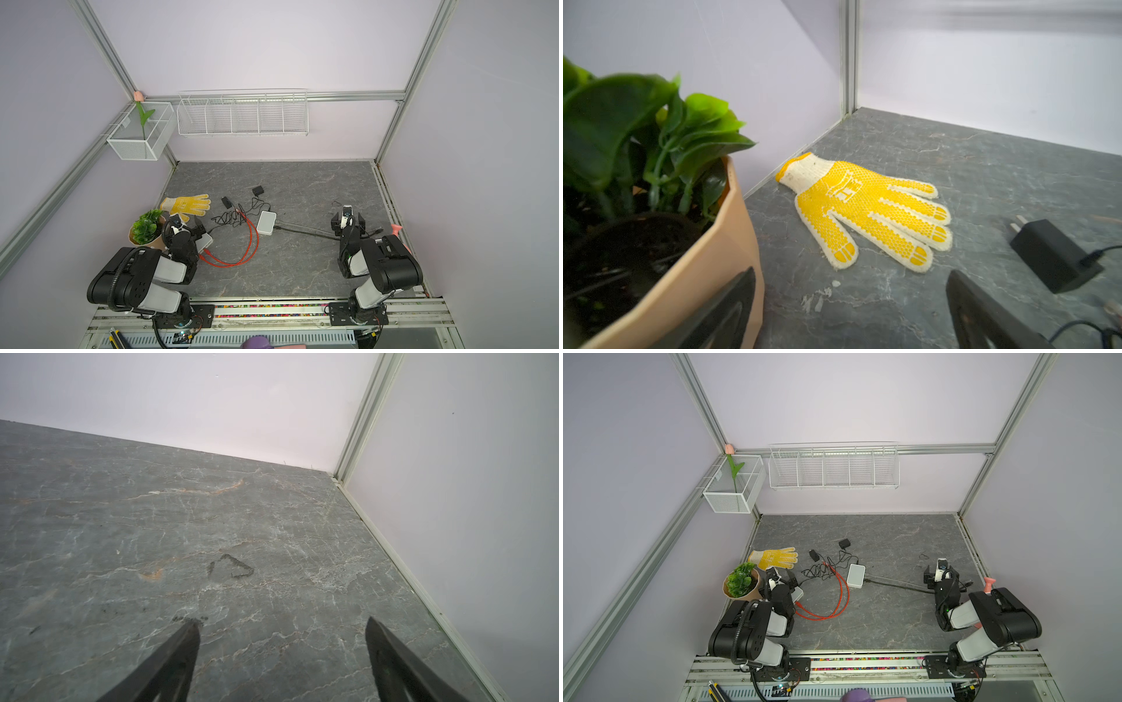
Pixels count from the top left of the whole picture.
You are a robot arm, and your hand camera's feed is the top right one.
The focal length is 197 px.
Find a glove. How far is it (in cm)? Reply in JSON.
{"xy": [865, 212], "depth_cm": 24.1}
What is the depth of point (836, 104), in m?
0.512
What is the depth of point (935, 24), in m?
0.394
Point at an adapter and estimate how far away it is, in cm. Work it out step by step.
Location: (1053, 254)
Edge pixels: (1034, 272), (1065, 236)
Size in pixels = √((1065 − 1034)² + (272 − 236)²) = 48 px
Actual size ≈ 4.1 cm
Distance = focal length × actual size ÷ size in pixels = 197 × 4.1 ÷ 48 = 16.8 cm
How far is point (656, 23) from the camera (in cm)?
18.4
